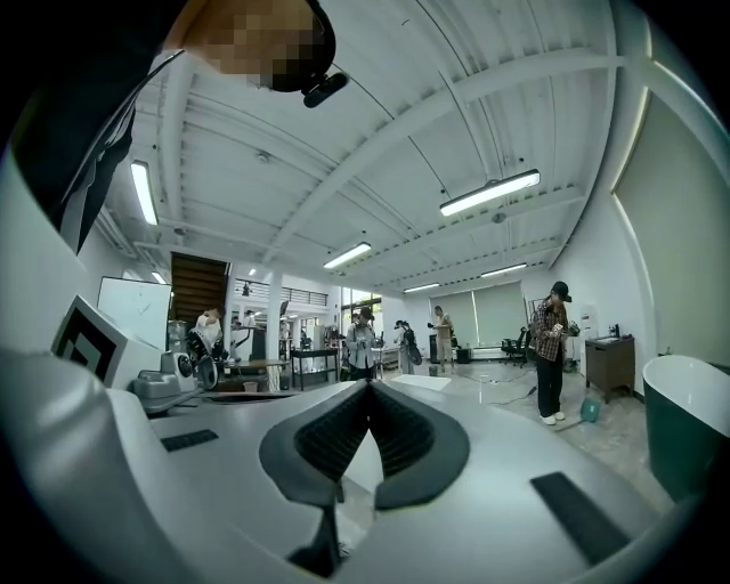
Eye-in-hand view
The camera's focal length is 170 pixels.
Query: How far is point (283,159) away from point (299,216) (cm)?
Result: 80.2 cm.
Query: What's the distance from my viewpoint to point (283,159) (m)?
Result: 1.414 m.
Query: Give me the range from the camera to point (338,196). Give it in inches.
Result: 80.3 in.
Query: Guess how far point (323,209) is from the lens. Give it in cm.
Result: 225.2 cm.
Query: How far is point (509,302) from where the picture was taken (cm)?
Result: 422.5 cm.
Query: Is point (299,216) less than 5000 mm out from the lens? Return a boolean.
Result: True
